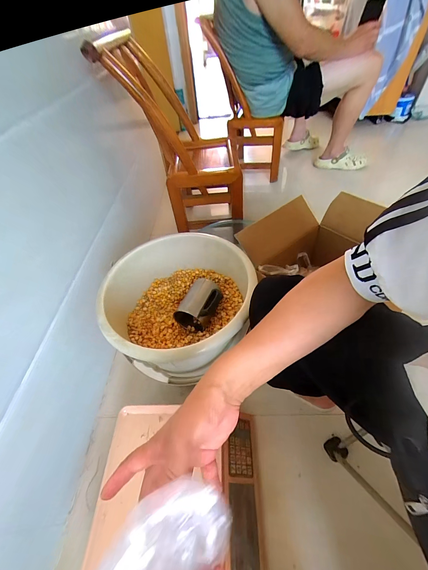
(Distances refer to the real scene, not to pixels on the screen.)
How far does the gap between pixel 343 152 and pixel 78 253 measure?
1601 mm

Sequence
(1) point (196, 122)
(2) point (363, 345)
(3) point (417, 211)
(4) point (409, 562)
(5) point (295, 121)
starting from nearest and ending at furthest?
(3) point (417, 211) → (2) point (363, 345) → (4) point (409, 562) → (5) point (295, 121) → (1) point (196, 122)

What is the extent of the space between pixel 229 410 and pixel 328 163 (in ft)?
4.90

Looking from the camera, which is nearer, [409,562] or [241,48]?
[409,562]

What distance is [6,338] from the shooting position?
1.27m

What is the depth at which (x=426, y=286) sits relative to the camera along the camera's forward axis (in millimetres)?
221

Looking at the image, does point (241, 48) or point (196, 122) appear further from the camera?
point (196, 122)

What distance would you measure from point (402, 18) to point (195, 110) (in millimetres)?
1425

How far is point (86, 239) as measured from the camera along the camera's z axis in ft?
4.47

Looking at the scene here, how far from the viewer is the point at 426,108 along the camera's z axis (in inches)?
67.52

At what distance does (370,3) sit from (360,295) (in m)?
1.53

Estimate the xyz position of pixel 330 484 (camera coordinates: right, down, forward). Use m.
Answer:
(0.256, 0.440, 0.537)

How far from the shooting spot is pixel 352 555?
47.1 centimetres

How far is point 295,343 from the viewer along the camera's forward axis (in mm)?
281

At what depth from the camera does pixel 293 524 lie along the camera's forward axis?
0.52 meters

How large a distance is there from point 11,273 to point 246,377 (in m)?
1.49

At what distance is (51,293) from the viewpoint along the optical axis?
1409 mm

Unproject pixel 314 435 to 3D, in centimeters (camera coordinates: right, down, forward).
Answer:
(24.5, 36.7, 59.4)

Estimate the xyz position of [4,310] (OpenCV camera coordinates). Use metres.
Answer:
(-1.083, 0.131, 1.260)

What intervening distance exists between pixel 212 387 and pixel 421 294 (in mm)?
219

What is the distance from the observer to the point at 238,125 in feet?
3.81

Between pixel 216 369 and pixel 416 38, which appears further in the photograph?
pixel 416 38

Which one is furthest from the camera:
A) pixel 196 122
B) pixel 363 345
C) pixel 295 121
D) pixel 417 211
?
pixel 196 122
